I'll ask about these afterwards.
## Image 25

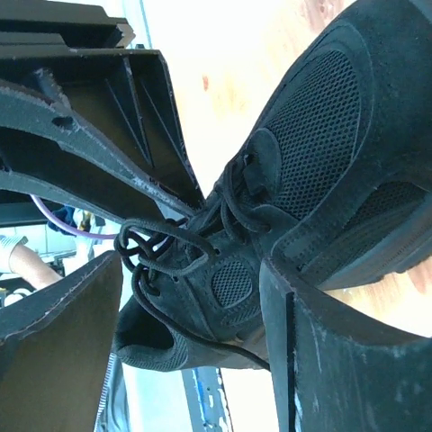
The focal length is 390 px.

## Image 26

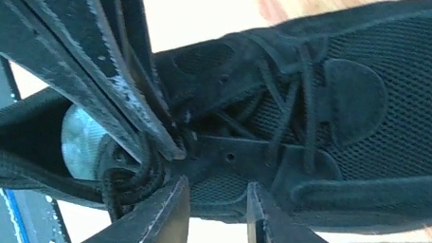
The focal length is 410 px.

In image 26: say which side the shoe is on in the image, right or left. right
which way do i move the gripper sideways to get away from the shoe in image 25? left
